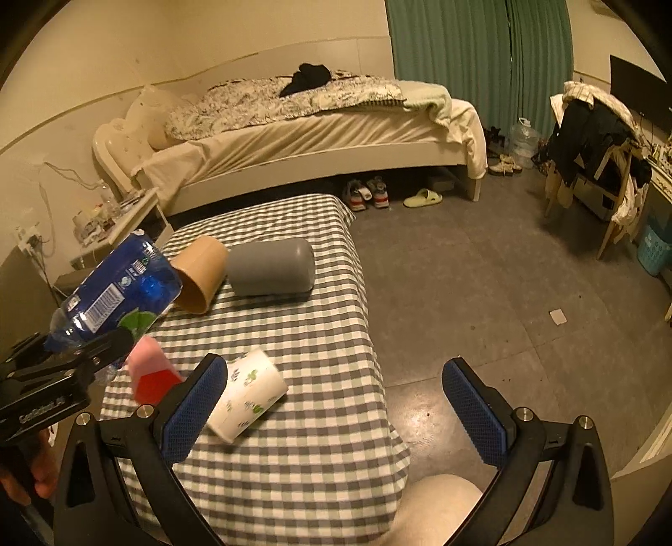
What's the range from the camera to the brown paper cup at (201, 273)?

Looks like 0.305 meters.

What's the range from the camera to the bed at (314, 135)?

Looks like 1.084 meters.

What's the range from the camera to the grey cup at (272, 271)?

Looks like 0.300 meters.

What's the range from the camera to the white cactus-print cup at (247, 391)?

Looks like 0.200 meters.

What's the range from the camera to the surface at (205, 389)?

Looks like 0.084 meters.

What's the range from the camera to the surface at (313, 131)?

Looks like 1.071 meters.

